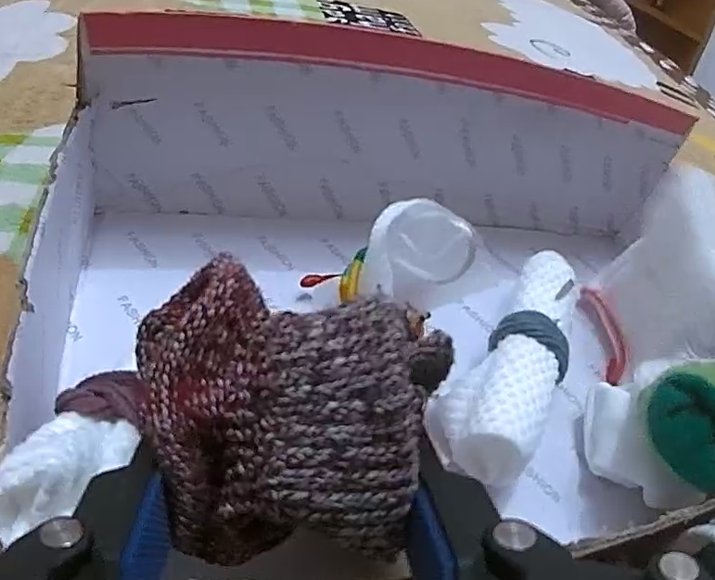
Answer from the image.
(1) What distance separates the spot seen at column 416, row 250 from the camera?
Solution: ~6.0 in
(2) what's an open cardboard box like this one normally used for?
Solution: storing or carrying things
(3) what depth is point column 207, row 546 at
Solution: ~3.7 in
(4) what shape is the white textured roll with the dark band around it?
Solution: It's roughly a cylinder.
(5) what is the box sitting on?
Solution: It's on a tan surface with a white and green checked pattern.
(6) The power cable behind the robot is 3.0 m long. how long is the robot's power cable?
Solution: The power cable is 3.0 m long.
